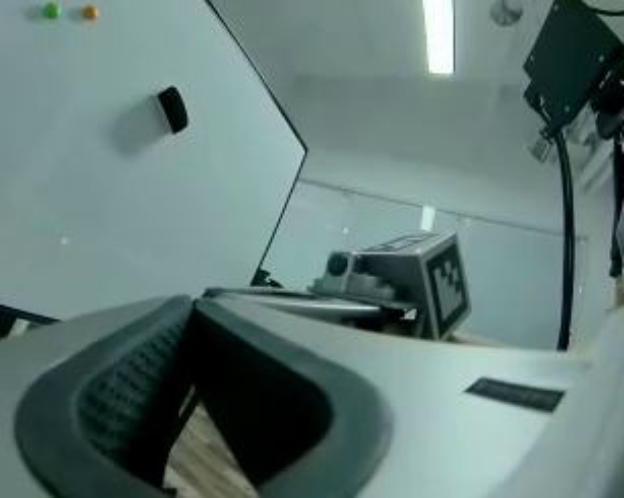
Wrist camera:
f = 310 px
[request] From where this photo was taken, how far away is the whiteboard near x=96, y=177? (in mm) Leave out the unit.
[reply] 486
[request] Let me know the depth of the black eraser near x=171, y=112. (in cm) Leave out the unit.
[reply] 56.2
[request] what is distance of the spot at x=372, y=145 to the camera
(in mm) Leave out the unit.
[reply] 3489
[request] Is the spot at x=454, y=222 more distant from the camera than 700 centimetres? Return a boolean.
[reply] False
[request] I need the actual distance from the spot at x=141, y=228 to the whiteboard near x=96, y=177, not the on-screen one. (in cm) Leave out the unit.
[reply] 17.7
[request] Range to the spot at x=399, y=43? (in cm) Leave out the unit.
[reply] 276.7
